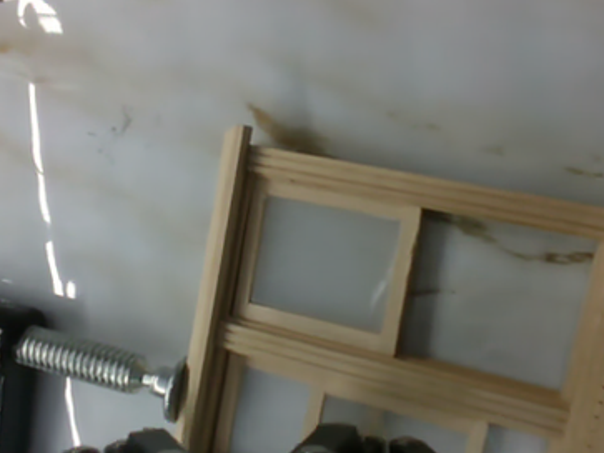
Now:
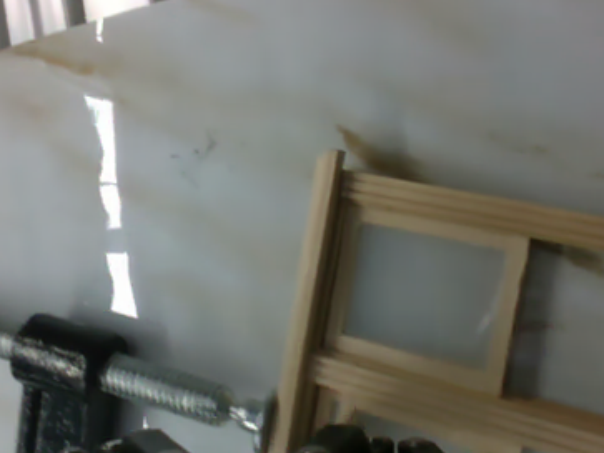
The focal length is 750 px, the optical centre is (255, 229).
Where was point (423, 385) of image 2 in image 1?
[325, 349]
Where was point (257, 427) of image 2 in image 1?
[166, 391]
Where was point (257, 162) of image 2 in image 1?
[170, 138]
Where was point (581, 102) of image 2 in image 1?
[469, 80]
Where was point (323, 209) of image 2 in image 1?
[230, 181]
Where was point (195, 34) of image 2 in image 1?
[110, 13]
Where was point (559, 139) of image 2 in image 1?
[450, 114]
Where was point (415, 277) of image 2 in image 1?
[318, 247]
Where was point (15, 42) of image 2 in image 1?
out of view
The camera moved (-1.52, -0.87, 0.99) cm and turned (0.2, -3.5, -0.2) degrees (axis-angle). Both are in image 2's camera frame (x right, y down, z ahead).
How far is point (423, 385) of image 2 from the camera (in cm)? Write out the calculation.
Match in image 1: (325, 349)
Lens distortion: small
Corrected for the turn = (325, 349) rotated by (-0.2, 3.5, 0.2) degrees = (371, 353)
Disparity in x = 371 − 423 = -52 px
Pixels from centre = 371 − 255 = 116 px
Depth = (focal length × move right − pixels from centre × move ahead) ÷ disparity = (750 × (-1.52) − 116 × 0.99) ÷ (-52) = (-1140 − 114.84) ÷ (-52) = -1254.84 ÷ (-52) = 24.1 cm
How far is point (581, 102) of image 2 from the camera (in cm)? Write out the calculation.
Match in image 1: (469, 80)
Lens distortion: small
Corrected for the turn = (469, 80) rotated by (-0.2, 3.5, 0.2) degrees = (520, 81)
Disparity in x = 520 − 581 = -61 px
Pixels from centre = 520 − 255 = 265 px
Depth = (focal length × move right − pixels from centre × move ahead) ÷ disparity = (750 × (-1.52) − 265 × 0.99) ÷ (-61) = (-1140 − 262.35) ÷ (-61) = -1402.35 ÷ (-61) = 23.0 cm
